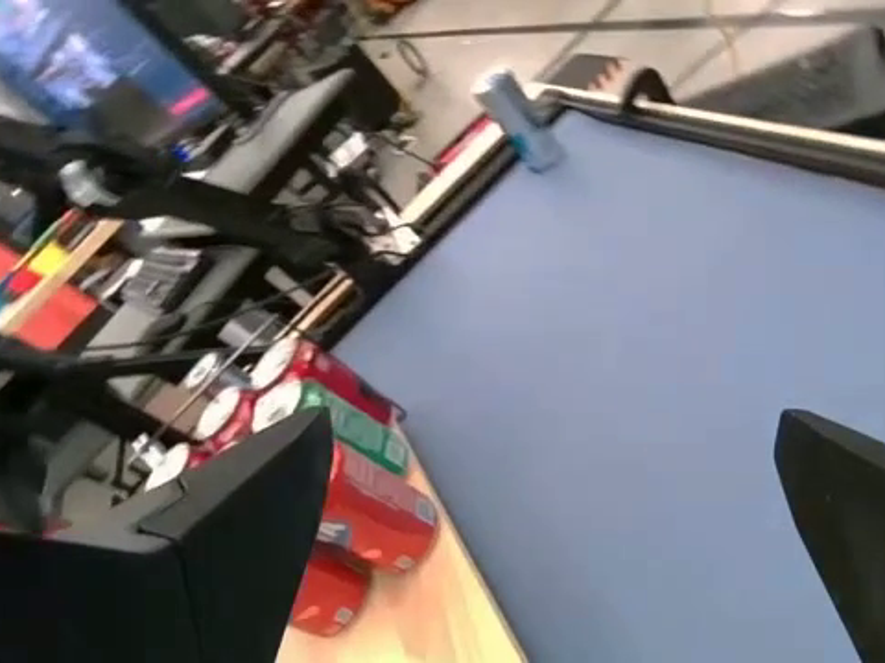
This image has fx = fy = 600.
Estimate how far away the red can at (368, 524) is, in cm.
41.6
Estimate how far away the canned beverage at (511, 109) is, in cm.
75.0
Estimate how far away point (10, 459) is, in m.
0.333
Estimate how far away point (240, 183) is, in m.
1.186
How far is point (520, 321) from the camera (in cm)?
63.6
